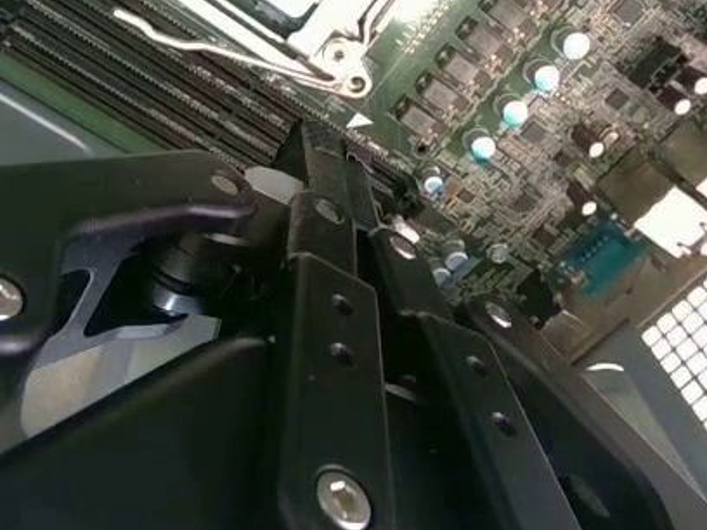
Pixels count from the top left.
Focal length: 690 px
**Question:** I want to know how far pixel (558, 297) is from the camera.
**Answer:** around 25.8cm

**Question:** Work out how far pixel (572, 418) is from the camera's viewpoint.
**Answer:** around 10.5cm

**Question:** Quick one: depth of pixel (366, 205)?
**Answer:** around 13.5cm

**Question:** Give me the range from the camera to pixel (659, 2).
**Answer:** around 21.3cm

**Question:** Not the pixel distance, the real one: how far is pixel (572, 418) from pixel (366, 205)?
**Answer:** around 5.3cm

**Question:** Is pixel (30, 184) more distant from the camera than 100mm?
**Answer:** no

